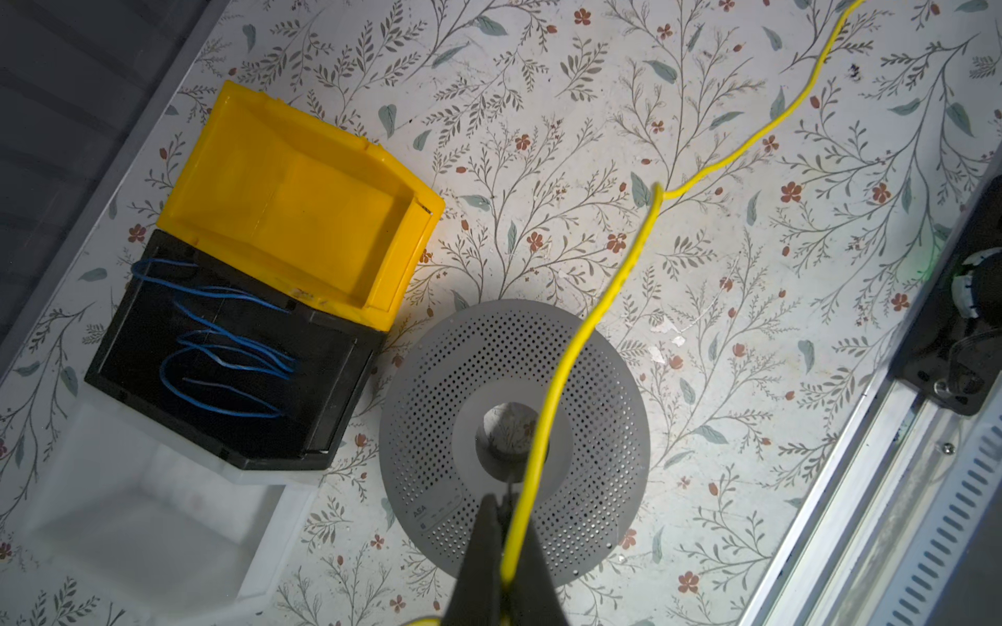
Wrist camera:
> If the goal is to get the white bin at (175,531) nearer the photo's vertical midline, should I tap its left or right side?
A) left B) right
A
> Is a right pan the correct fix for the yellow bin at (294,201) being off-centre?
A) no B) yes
A
